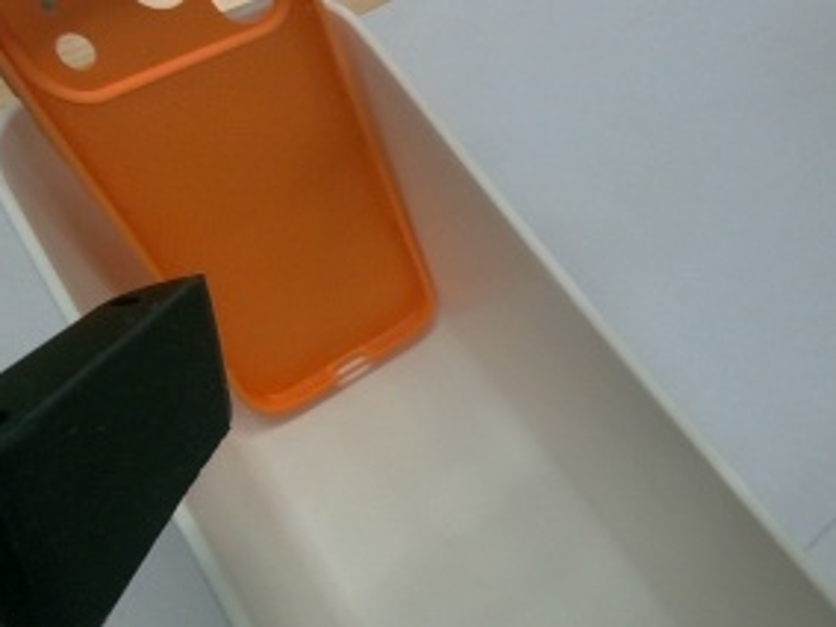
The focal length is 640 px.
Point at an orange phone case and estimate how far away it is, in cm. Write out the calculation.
Pixel: (242, 222)
Opposite edges: (115, 220), (340, 54)
Size in pixels = √((340 − 115)² + (220 − 54)²) = 280 px
Real size ≈ 7.6 cm
Distance = focal length × real size / size in pixels = 640 × 7.6 / 280 = 17.4 cm
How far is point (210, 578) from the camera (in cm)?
11.3
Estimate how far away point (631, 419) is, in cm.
15.4
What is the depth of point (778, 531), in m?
0.126
